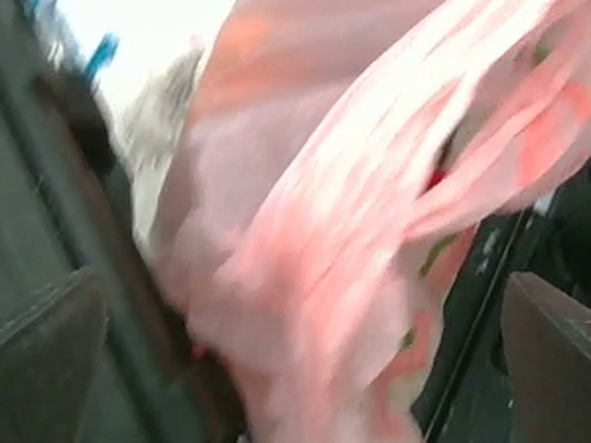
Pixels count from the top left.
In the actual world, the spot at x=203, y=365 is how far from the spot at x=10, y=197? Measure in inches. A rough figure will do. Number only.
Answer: 3
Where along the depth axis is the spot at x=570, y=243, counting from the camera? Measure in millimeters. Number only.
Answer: 481
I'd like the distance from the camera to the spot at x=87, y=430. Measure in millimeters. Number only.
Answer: 205
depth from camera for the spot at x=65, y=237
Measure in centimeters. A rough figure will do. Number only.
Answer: 22
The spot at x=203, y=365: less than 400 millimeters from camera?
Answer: Yep
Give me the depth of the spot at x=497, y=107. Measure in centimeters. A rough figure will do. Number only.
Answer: 26
